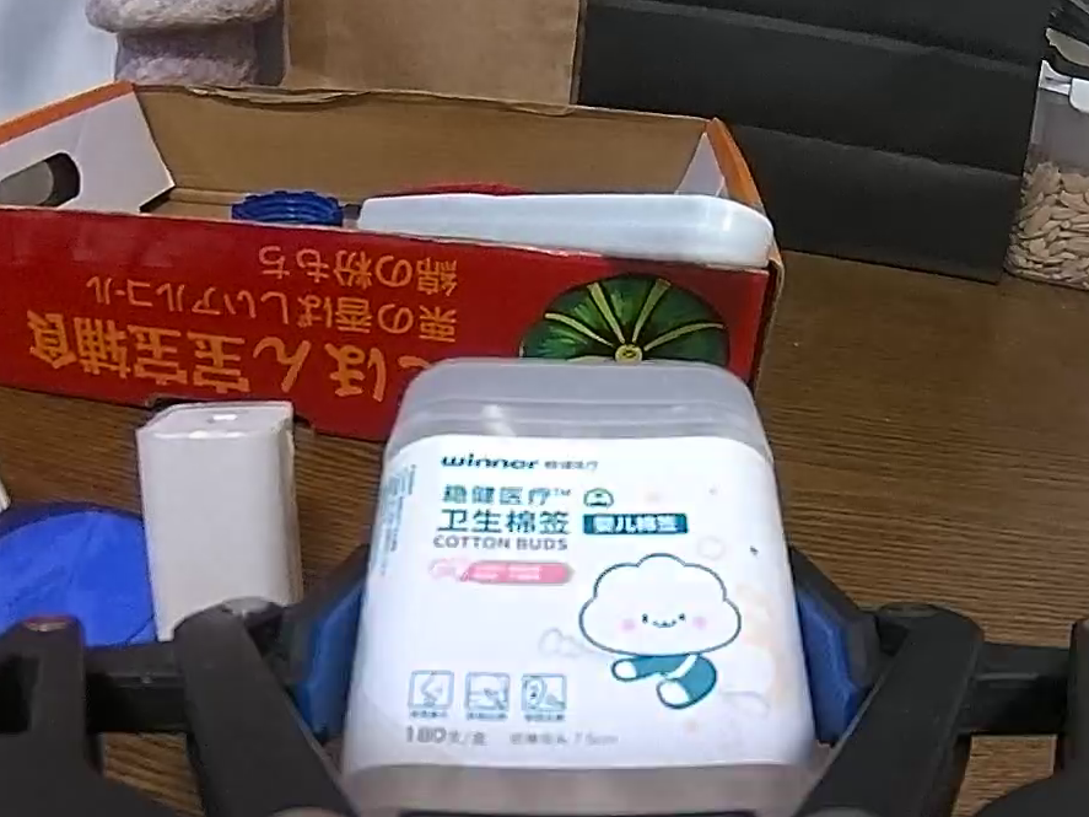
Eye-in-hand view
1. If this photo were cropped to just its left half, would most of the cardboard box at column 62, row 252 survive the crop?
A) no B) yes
B
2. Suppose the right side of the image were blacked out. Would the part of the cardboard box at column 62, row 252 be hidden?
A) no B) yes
A
